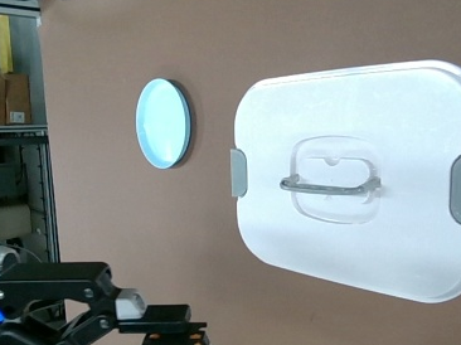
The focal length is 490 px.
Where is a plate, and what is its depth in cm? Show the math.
Pixel: (164, 111)
Edges: (163, 79), (163, 168)
Apparent size = 168 - 79 = 89 px
Actual size: about 18.2 cm
Distance from the camera = focal length * actual size / apparent size = 490 * 18.2 / 89 = 100.2 cm
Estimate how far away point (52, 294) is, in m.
0.255
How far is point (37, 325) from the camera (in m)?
0.274
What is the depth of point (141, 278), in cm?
119.5
